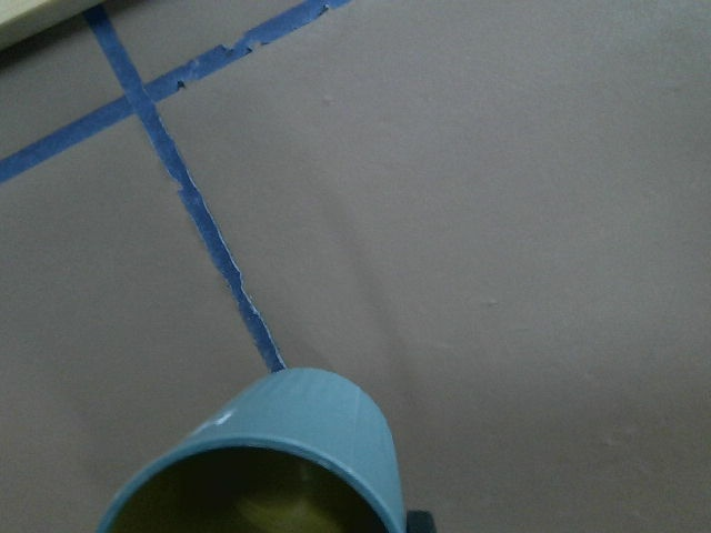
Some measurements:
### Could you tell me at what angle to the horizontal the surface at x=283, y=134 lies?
About 0°.

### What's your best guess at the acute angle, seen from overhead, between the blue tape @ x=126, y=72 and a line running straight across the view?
About 63°.

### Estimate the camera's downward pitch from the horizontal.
About 86°.

